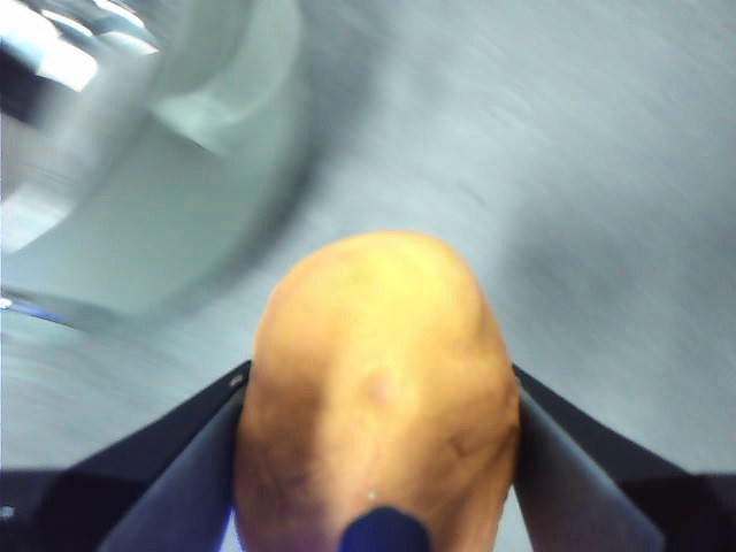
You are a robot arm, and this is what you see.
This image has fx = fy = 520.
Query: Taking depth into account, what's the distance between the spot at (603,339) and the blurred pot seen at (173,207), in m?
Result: 0.216 m
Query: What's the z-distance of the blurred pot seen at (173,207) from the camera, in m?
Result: 0.224 m
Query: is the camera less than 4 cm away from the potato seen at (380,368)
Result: no
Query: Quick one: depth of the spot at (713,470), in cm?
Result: 24.4 cm
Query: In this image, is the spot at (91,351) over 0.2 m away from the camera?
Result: yes
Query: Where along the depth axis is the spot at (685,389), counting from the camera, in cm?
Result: 25.3 cm
